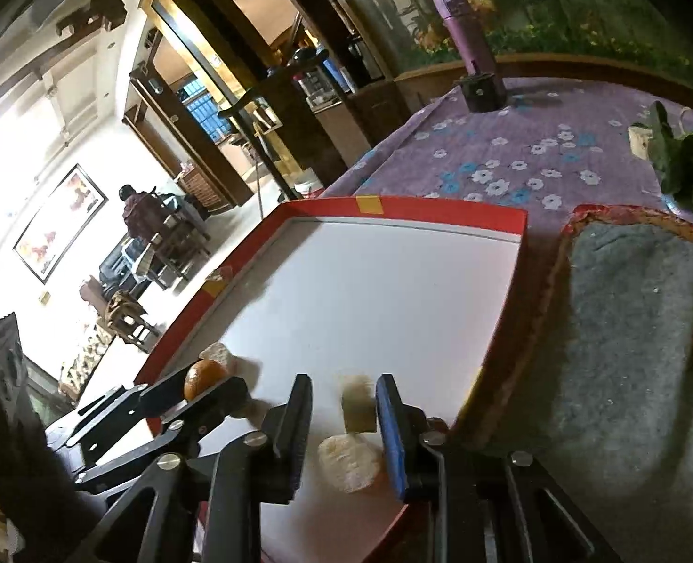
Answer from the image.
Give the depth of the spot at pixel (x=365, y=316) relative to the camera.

about 19.1 centimeters

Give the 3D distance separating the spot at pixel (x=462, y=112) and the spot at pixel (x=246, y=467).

about 52.7 centimeters

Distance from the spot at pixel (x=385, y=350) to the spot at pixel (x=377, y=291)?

about 4.9 centimeters

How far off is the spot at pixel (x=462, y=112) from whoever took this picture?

about 40.2 centimeters

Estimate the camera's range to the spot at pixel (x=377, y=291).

about 20.2 centimeters

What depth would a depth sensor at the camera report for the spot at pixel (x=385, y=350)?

about 16.6 centimeters

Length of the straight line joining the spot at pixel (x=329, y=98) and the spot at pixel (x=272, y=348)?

about 151.8 centimeters

